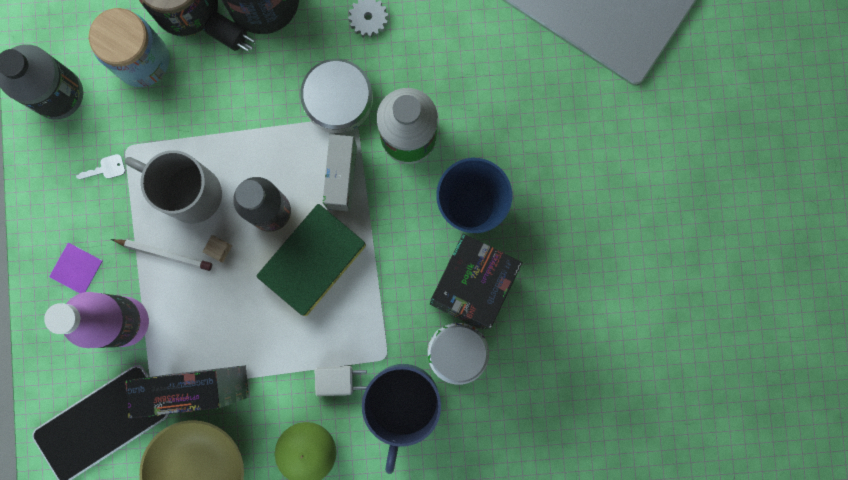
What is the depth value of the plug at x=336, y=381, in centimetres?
128 cm.
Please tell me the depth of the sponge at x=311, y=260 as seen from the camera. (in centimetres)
128 cm.
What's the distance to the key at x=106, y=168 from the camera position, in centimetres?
132 cm.
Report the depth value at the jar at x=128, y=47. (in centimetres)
122 cm.
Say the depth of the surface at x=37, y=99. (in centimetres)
123 cm.
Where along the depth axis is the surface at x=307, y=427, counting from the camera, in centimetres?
125 cm.
